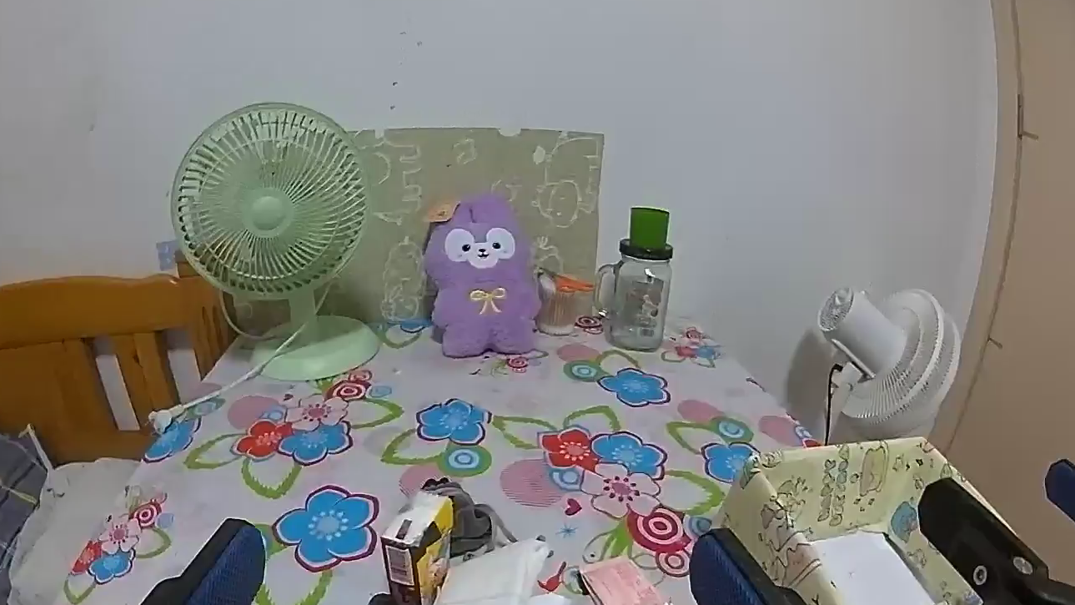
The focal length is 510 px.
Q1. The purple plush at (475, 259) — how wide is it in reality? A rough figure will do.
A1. ~13 cm

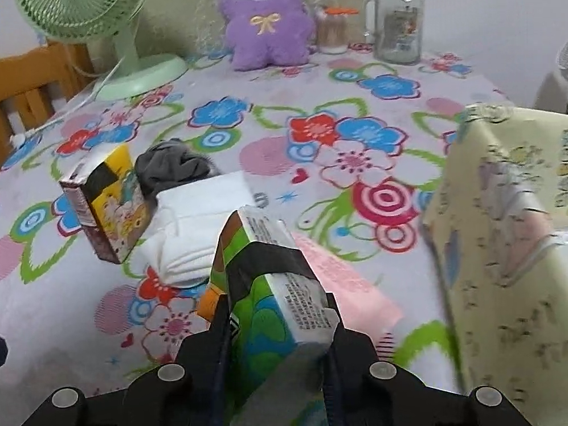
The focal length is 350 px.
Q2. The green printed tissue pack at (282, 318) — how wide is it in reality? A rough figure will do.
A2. ~3 cm

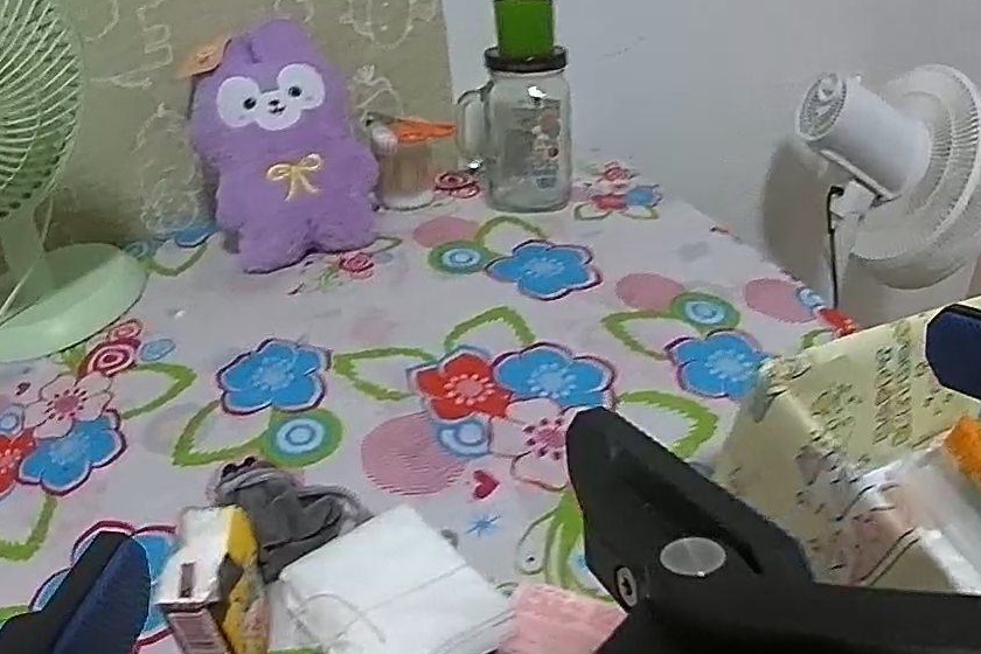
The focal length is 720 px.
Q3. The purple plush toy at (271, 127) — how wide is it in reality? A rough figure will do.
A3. ~12 cm

